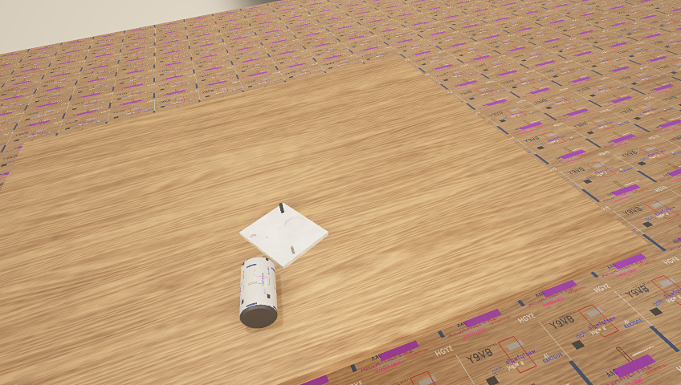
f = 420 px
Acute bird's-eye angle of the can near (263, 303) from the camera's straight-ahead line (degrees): 5°
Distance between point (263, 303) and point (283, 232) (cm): 23.5 centimetres
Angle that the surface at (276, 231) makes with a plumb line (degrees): 90°
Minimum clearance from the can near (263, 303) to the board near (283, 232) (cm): 2.3 centimetres
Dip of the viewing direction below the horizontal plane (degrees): 39°
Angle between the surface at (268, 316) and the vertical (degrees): 0°
